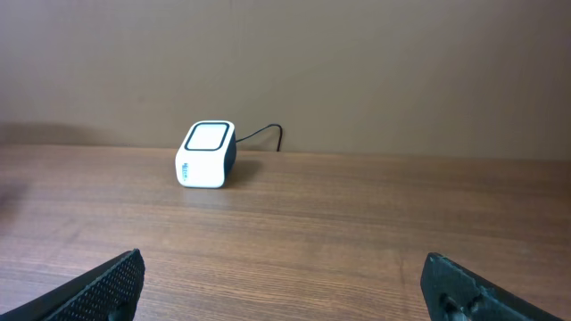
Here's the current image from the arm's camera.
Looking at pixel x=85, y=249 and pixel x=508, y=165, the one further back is pixel x=508, y=165.
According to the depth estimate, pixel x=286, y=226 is 407 mm from the camera.
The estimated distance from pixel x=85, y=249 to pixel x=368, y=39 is 553 mm.
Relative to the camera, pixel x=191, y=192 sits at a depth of 505 mm.
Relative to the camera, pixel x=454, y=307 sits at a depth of 79 mm.
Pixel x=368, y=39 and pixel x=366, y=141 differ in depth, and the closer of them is pixel x=368, y=39.
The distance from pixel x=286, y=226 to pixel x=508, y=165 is 453 mm.
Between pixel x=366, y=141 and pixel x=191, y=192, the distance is 361 mm.
